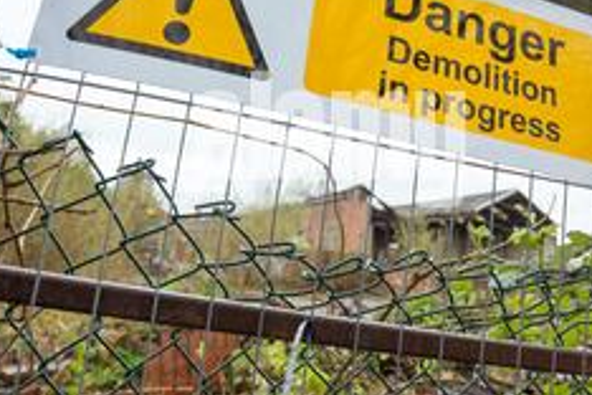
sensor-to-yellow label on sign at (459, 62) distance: 25.9 inches
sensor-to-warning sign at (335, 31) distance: 24.4 inches
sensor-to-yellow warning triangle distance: 22.0 inches
